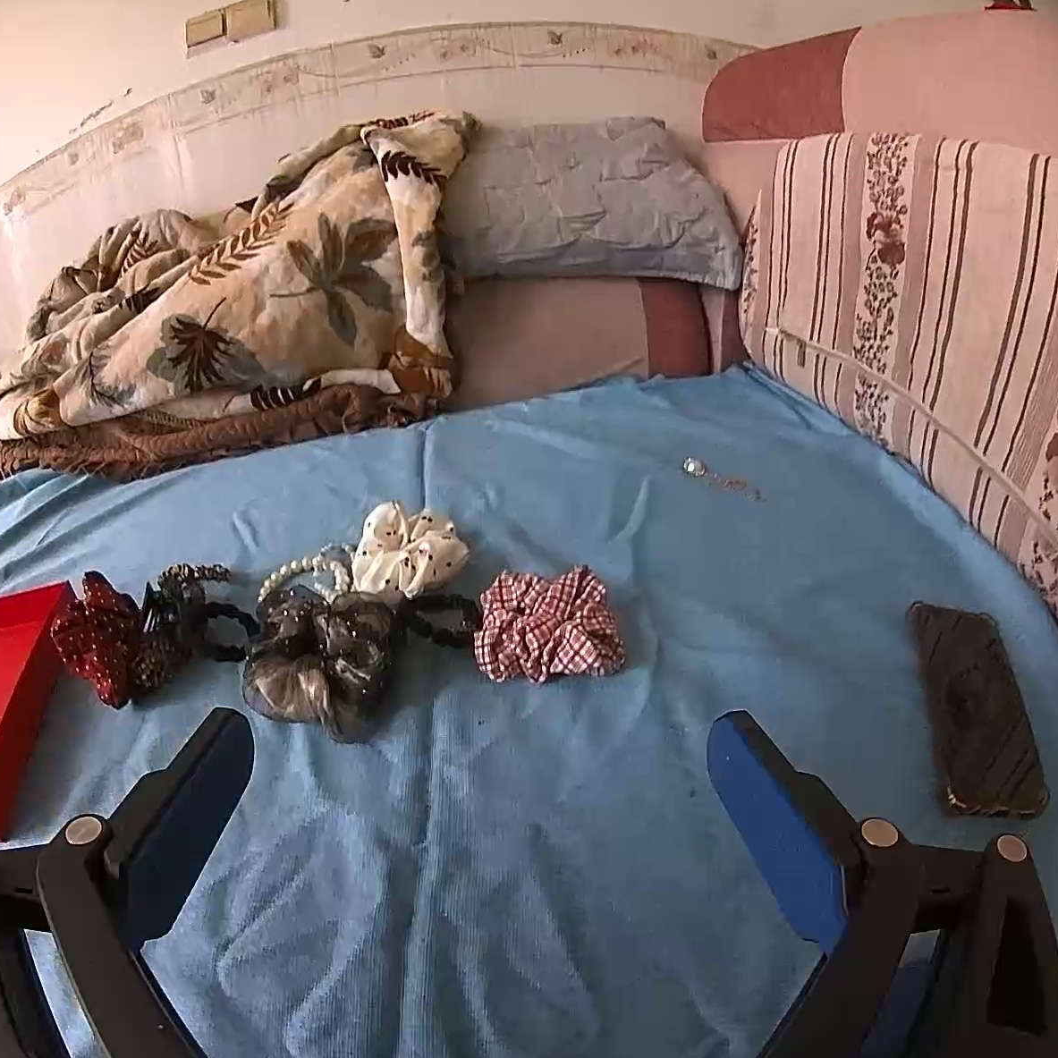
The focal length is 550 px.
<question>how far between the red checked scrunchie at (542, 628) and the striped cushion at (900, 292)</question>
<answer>44.3 cm.</answer>
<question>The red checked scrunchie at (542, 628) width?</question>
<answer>7.9 cm.</answer>
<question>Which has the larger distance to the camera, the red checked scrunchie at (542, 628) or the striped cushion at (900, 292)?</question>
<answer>The striped cushion.</answer>
